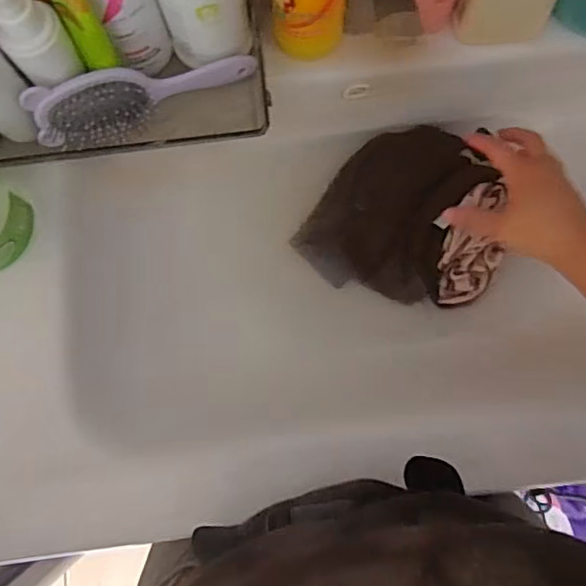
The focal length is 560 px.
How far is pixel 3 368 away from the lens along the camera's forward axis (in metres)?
0.483

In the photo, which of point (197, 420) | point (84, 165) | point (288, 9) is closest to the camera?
point (288, 9)

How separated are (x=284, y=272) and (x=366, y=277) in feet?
0.270

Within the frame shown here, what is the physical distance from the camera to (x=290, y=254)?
1.870 ft

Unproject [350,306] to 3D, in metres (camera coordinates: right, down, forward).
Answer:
(0.056, 0.010, 0.560)

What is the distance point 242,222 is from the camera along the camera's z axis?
1.820ft

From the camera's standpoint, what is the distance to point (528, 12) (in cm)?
44.9

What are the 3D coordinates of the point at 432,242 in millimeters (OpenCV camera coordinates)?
(136, -52, 549)

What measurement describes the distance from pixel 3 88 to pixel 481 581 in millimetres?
417

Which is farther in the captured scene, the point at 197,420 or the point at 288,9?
the point at 197,420

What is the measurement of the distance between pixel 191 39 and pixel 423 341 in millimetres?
344

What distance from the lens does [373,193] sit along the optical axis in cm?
56.3

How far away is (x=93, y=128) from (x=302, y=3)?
7.32 inches

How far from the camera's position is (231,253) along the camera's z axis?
0.556 m

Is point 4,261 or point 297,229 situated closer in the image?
point 4,261

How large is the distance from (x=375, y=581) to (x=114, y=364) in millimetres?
326

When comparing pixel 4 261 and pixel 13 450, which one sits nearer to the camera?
pixel 4 261

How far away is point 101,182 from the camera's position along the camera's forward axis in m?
0.487

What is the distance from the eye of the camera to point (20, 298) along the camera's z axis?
495 mm

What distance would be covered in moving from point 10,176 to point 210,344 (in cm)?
23.1

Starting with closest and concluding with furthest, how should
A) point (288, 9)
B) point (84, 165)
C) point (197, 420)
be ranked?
point (288, 9) → point (84, 165) → point (197, 420)

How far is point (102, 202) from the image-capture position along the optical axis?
1.611 feet

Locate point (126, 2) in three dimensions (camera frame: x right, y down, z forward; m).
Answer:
(-0.118, -0.205, 0.367)
